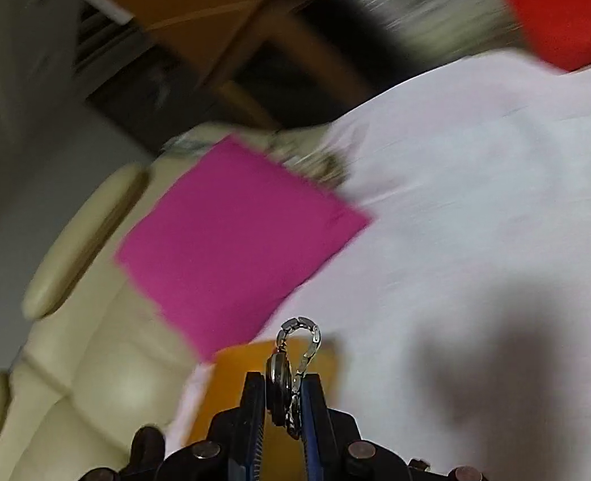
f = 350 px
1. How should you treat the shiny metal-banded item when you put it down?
Lower it gently and avoid scratching it
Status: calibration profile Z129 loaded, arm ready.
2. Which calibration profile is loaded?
Z129
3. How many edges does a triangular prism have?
Nine
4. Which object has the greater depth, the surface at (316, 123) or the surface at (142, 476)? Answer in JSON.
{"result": "surface at (316, 123)"}
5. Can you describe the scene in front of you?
I see a pale, cushioned sofa or bed beside a wide white cloth, with a bright pink square lying near the middle. Near the bottom, a metal-banded item that looks like a wristwatch is between my black jaws, in front of something orange. The background is blurry, with brown furniture and a bit of red in the top right corner.
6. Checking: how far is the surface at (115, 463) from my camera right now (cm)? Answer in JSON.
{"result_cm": 64.8}
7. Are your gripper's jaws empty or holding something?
Holding something
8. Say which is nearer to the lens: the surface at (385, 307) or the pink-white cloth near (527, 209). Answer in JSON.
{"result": "pink-white cloth near (527, 209)"}
